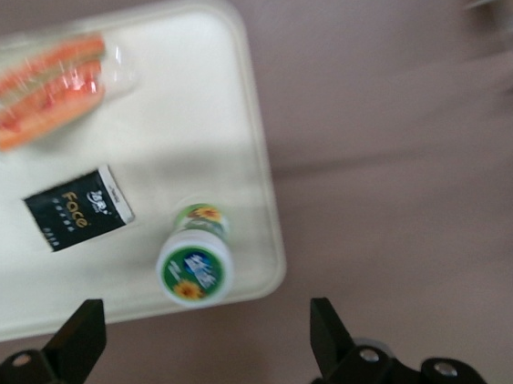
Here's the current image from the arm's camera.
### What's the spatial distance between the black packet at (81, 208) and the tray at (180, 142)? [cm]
10.1 cm.

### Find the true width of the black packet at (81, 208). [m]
0.051 m.

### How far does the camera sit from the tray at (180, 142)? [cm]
30.7 cm.

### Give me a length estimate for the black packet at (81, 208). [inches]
2.9 in.

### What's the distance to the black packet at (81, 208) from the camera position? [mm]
294 mm.

